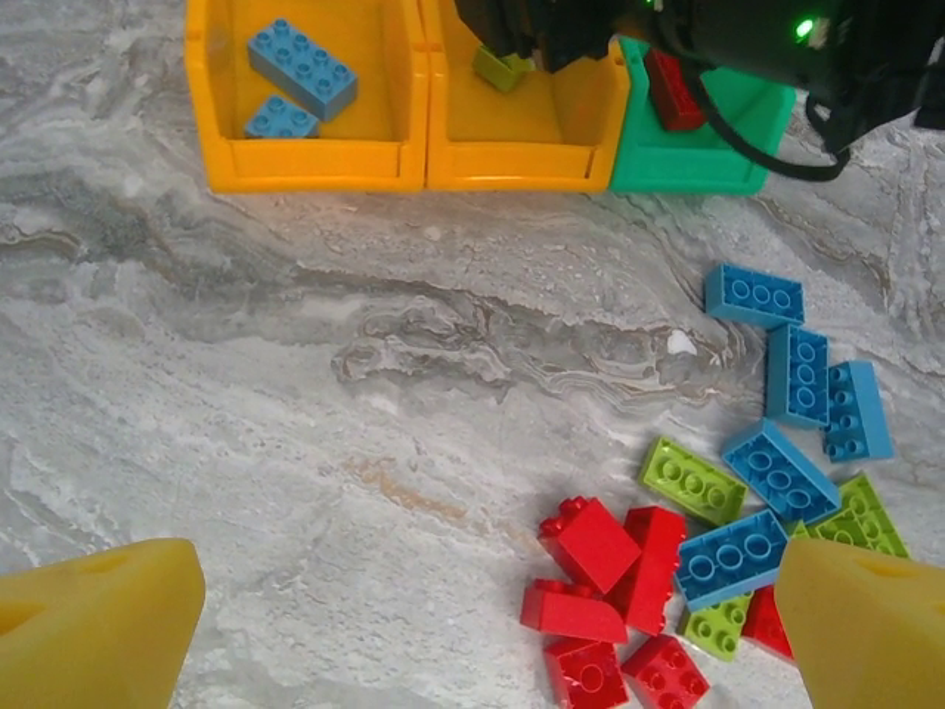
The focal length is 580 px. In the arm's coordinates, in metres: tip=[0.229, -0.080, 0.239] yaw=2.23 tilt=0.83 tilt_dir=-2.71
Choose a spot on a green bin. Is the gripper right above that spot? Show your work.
Green bin: pixel (696, 163)
Going straight down, the gripper lands at: (384, 572)
Offset right in the image ≈ 0.185 m
Offset up in the image ≈ 0.255 m
Image right, in the arm's axes = (cos(yaw), sin(yaw)) = (cos(2.23), sin(2.23)) = (-0.612, 0.790)
Image up, in the arm's axes = (-sin(yaw), cos(yaw)) = (-0.790, -0.612)
Move = offset right × image right + offset up × image up = 0.185 × (-0.612, 0.790) + 0.255 × (-0.790, -0.612) = (-0.315, -0.010) m
Goal = tip + move = (0.229, -0.080) + (-0.315, -0.010) = (-0.086, -0.090) m
Distance to move = √((-0.315)² + (-0.010)²) = 0.315 m
Lined up (within 0.02 m)? 0.315 ≥ 0.02, so no
